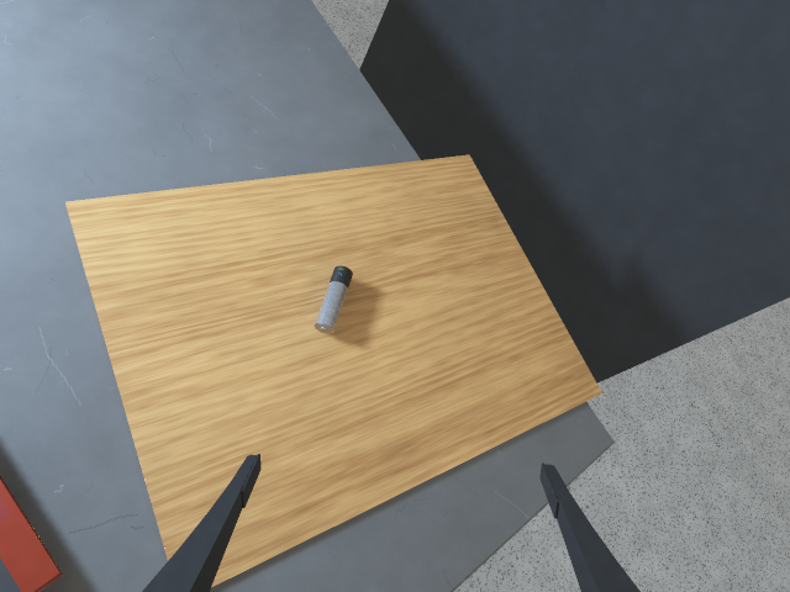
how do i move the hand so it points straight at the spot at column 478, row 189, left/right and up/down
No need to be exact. right by 7 cm and up by 6 cm
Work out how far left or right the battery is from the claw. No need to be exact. left by 5 cm
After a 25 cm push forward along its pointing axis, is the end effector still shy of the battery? no
